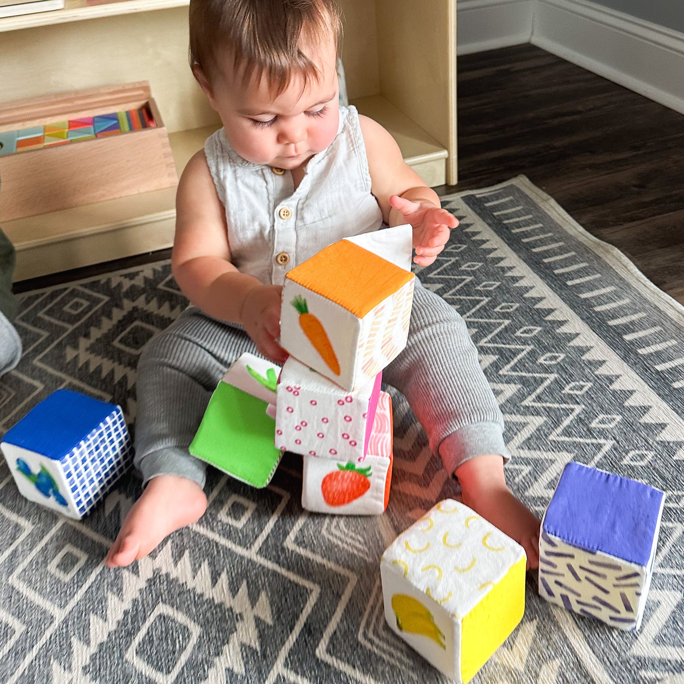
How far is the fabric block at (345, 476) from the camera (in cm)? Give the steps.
Edge pixels: (381, 392), (381, 514)
True size ≈ 13.4 cm
Apparent size = 514 − 392 = 122 px
Focal length ≈ 720 px
Depth = focal length × true size / apparent size = 720 × 13.4 / 122 = 79.1 cm
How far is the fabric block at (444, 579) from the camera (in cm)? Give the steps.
Edge pixels: (397, 537), (510, 634)
True size ≈ 13.2 cm
Apparent size = √((510 − 397)² + (634 − 537)²) = 149 px
Depth = focal length × true size / apparent size = 720 × 13.2 / 149 = 63.8 cm
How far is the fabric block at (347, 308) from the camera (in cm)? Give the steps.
Edge pixels: (349, 237), (349, 391)
True size ≈ 14.8 cm
Apparent size = 391 − 237 = 154 px
Depth = focal length × true size / apparent size = 720 × 14.8 / 154 = 69.2 cm
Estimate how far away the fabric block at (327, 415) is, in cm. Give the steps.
Edge pixels: (276, 396), (375, 413)
True size ≈ 10.4 cm
Apparent size = √((375 − 276)² + (413 − 396)²) = 100 px
Depth = focal length × true size / apparent size = 720 × 10.4 / 100 = 74.9 cm
